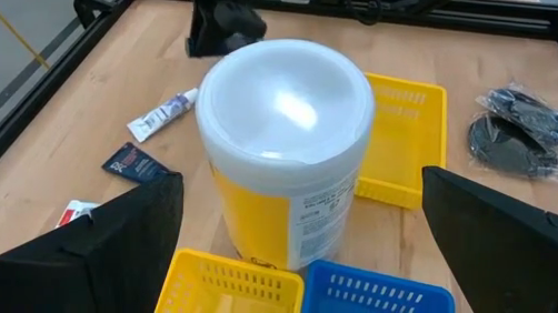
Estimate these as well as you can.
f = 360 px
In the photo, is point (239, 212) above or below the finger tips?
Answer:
below
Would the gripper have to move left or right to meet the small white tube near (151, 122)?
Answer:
left
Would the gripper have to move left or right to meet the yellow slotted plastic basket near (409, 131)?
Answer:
right
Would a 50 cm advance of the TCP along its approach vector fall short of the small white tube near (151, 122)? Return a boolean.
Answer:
false
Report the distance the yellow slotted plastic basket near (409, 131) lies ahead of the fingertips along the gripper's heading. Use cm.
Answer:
32.6 cm
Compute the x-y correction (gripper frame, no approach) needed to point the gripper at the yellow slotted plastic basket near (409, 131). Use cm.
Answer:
right: 16.9 cm / down: 11.7 cm
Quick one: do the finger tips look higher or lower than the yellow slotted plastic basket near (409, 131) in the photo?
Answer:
lower
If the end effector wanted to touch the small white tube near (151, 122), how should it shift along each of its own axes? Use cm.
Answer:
left: 16.1 cm / down: 11.0 cm / forward: 33.7 cm
